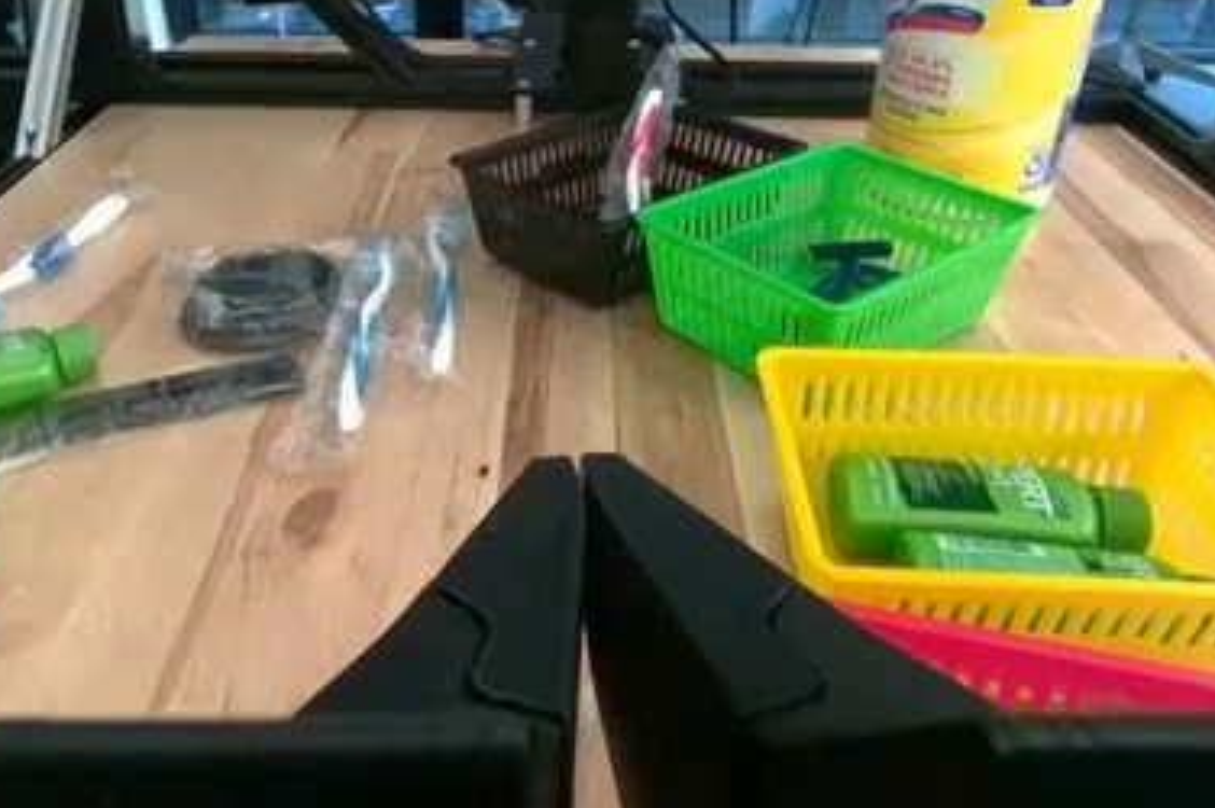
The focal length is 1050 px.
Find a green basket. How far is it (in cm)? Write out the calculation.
Position in the image: (764, 311)
Edge pixels: (653, 280), (1033, 222)
Size in pixels = √((1033 − 653)² + (280 − 222)²) = 384 px
Real size ≈ 16.3 cm
Distance from the camera = focal length × real size ÷ size in pixels = 1050 × 16.3 ÷ 384 = 44.6 cm
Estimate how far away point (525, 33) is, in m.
0.79
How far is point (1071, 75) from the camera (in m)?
0.56
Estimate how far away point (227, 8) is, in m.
0.96
